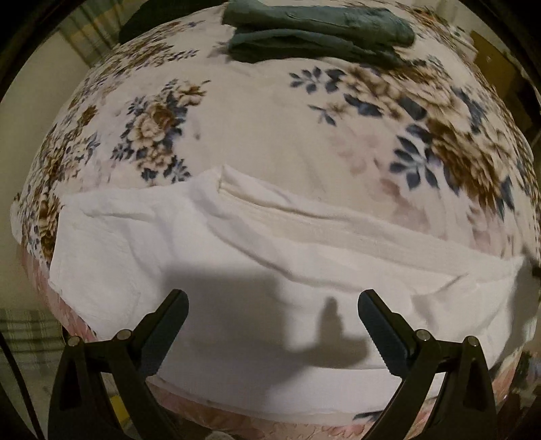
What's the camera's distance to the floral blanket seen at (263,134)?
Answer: It's about 22.0 cm away.
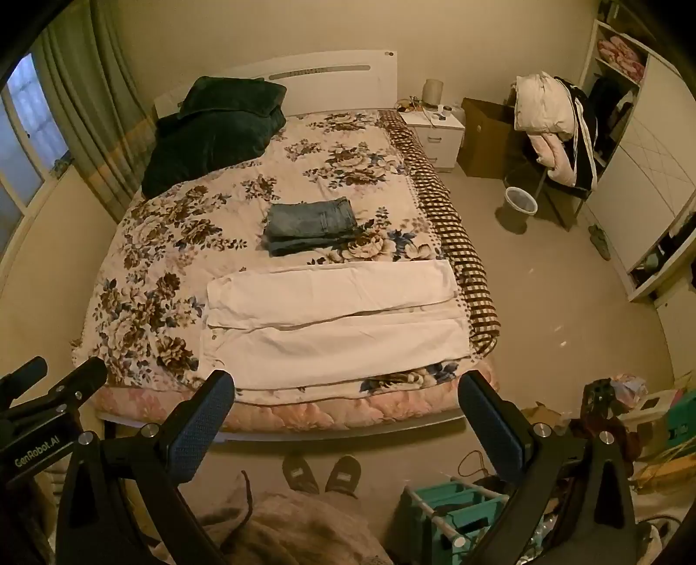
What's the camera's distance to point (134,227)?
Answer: It's about 86.1 cm away.
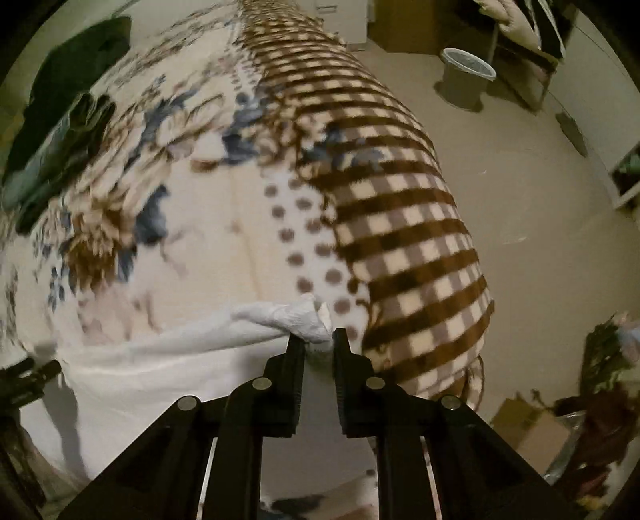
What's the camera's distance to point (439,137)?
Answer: It's about 54.0 cm away.
